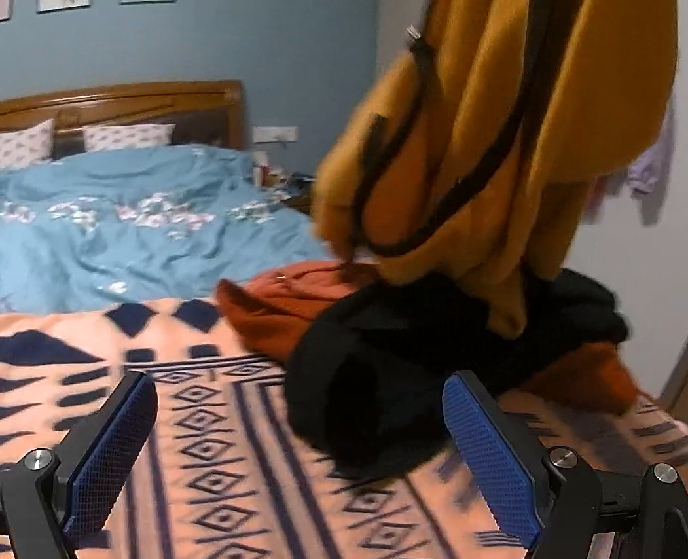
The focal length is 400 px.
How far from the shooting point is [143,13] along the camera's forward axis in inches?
61.10

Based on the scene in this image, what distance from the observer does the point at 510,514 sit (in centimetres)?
7.3

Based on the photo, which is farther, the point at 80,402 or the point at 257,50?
the point at 257,50

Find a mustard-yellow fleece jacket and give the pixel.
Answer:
[514, 67]

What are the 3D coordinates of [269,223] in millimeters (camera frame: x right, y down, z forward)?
(-222, -167, 1189)

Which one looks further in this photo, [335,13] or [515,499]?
[335,13]

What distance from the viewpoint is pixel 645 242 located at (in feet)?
3.75

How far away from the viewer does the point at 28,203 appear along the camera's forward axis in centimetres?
101.6

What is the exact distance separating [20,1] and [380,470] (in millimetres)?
2405

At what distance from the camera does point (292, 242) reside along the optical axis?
103.8 centimetres

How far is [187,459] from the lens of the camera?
0.889 feet

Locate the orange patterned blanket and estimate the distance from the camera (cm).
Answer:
[232,493], 25.5 cm

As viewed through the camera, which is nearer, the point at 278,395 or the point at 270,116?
the point at 278,395

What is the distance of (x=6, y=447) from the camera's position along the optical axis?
22.5 centimetres

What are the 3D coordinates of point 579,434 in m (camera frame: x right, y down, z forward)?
(0.240, 0.156, 0.336)

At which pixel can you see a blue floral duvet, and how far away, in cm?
(88, 237), 87.5 cm

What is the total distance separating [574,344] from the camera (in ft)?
1.33

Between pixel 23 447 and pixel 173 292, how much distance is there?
0.55m

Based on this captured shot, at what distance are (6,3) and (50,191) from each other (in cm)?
126.3

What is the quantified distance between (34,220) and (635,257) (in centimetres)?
192.6
